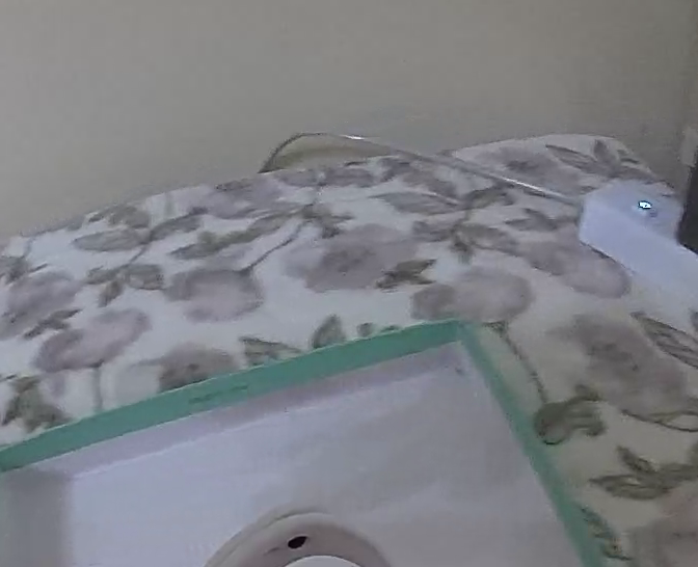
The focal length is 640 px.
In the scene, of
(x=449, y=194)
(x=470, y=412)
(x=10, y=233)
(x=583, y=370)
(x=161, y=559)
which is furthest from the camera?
(x=10, y=233)

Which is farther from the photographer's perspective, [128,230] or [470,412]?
[128,230]

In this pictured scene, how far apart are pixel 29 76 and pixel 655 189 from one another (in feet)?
1.518

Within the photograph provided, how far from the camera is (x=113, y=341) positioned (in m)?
0.348

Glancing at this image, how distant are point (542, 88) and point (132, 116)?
1.060ft

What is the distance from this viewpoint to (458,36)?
18.63 inches

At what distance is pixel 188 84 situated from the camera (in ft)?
1.509

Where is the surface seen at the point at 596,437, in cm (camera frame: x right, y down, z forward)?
(11.4, 6.4, 27.1)

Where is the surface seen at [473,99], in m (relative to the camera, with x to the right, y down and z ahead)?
(0.100, -0.156, 0.506)

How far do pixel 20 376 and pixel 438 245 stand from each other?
25.8 centimetres

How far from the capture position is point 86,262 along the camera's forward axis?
419mm

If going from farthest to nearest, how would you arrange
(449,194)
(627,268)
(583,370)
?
1. (449,194)
2. (627,268)
3. (583,370)

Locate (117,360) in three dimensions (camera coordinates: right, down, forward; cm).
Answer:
(-12.6, 3.8, 33.3)

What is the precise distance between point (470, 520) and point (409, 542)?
2.6 cm

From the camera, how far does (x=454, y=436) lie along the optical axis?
0.272 metres

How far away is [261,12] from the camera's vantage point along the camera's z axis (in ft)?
1.447

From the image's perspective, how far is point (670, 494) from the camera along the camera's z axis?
244 mm

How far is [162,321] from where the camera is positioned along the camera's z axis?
1.169ft

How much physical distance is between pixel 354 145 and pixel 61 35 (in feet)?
0.785

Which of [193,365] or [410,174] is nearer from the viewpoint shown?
[193,365]

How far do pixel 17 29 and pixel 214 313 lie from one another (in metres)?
0.275

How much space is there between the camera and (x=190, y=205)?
0.457 meters
